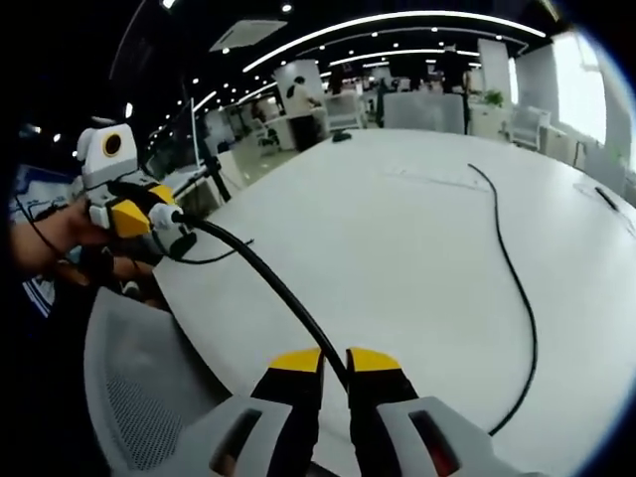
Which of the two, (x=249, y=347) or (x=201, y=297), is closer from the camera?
(x=249, y=347)

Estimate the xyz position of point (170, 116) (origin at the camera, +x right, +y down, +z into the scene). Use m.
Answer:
(-4.010, -3.329, 3.447)

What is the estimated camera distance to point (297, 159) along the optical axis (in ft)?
2.710

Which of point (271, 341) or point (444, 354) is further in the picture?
point (271, 341)

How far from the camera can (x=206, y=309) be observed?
0.312 m

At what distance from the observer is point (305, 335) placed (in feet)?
0.811

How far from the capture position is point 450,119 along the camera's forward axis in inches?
30.83

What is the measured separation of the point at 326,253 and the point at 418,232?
6.47 inches

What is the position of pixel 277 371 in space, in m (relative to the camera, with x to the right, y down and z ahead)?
(-0.020, 0.051, 0.074)

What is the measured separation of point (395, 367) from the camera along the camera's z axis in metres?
0.077

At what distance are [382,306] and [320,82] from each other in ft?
20.513

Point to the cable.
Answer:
[269,281]

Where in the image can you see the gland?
(166, 215)

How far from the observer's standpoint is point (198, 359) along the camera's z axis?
0.253 m

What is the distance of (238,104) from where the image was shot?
4.380 metres

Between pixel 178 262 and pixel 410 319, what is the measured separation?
539mm

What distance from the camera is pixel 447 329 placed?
0.205m

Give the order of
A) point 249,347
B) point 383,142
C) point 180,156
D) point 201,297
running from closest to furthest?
point 249,347 < point 201,297 < point 180,156 < point 383,142

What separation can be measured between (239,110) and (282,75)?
154.7cm
